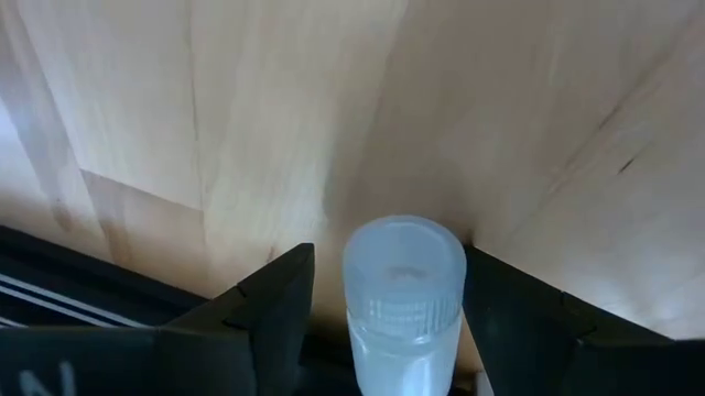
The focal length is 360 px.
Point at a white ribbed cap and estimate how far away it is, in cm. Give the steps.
Position in the image: (404, 264)
Edge pixels: (404, 216), (404, 338)
Apparent size = 338 - 216 = 122 px
True size ≈ 3.3 cm
Depth = focal length × true size / apparent size = 360 × 3.3 / 122 = 9.7 cm
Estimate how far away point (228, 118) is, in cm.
9.7
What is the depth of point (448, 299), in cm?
9.3
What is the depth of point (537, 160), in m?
0.08
